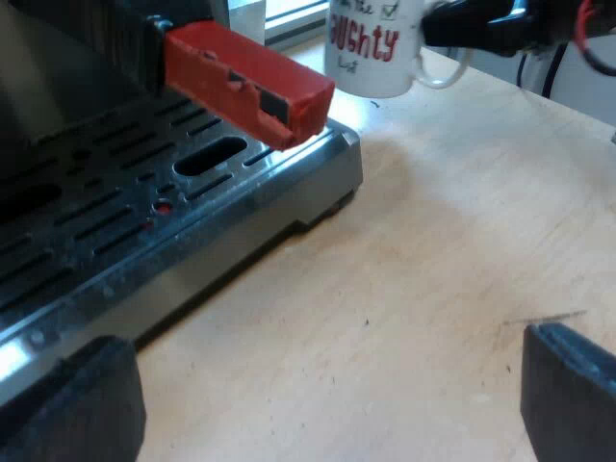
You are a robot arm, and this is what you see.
**Question:** I'd like the distance from the camera to the point at (593,404). No need to be exact.
**Answer:** 4 inches

**Question:** Can you tell me whether the point at (125,243) or the point at (272,222) is closer to the camera?
**Answer:** the point at (125,243)

**Question:** From this vantage point, how far off is the point at (407,341)? No need to be exact.
**Answer:** 14 inches

**Question:** Could you tell me how far apart the point at (593,404) and the point at (105,249) really are? No need to be exact.
**Answer:** 10 inches

**Question:** Distance of the point at (443,112) from the lens? No need to be exact.
**Answer:** 23 inches

